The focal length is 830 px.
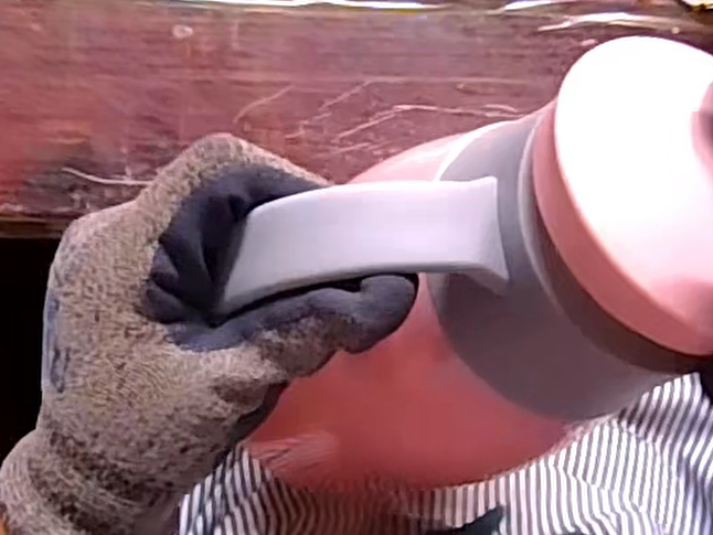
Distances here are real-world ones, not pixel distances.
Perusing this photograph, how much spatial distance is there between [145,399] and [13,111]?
29.9 cm

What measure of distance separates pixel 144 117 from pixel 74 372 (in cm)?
27.0

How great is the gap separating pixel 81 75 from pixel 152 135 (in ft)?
0.171

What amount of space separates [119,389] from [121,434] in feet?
0.044

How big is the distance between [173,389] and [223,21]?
12.08 inches

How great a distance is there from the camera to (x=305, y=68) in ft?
1.550

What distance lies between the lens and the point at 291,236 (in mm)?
216

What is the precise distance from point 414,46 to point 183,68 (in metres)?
0.130

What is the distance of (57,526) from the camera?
0.241 metres

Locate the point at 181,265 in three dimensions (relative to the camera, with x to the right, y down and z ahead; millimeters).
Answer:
(-46, 0, 222)

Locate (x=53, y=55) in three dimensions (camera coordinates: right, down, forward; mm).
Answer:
(-165, -115, 472)

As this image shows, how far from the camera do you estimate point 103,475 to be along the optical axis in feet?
0.759

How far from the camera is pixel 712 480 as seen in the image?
0.483 m

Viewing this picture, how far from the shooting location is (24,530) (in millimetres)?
239

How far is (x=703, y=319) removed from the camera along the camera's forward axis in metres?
0.187

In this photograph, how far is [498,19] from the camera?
48.1 cm

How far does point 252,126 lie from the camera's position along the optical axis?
47.0 cm

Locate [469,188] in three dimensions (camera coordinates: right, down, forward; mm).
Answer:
(31, -21, 223)
